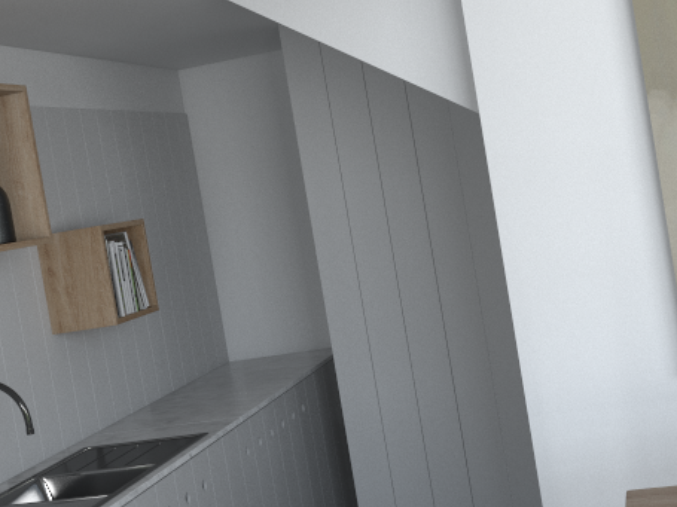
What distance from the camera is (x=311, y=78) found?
5.14 meters

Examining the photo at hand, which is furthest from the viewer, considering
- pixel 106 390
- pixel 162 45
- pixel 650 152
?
pixel 162 45

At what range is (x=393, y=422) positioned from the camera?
519 centimetres

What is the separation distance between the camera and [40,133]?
15.2 feet

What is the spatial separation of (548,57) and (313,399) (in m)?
2.18

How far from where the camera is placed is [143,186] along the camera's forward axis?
5514 millimetres

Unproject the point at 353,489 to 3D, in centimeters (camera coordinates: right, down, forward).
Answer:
(7, 105, 587)

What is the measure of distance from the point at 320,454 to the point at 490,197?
1.30 meters

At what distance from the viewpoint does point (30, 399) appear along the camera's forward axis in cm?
428

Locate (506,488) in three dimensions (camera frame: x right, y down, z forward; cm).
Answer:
(65, 91, 511)

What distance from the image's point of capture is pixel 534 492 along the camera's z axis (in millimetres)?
5085

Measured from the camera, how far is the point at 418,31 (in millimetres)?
3992

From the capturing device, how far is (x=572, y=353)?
3804 millimetres

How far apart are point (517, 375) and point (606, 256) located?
4.54 ft

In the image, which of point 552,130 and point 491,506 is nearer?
point 552,130

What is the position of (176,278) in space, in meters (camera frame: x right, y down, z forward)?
(-0.71, 0.11, 5.73)

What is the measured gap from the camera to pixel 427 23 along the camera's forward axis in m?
3.98

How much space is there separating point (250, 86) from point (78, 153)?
1.37 meters

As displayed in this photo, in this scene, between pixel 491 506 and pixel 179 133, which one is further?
pixel 179 133

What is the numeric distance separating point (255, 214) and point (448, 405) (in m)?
1.52

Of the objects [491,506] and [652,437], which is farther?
[491,506]

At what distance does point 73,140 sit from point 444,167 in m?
1.41

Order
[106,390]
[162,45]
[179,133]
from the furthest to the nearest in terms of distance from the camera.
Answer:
1. [179,133]
2. [162,45]
3. [106,390]
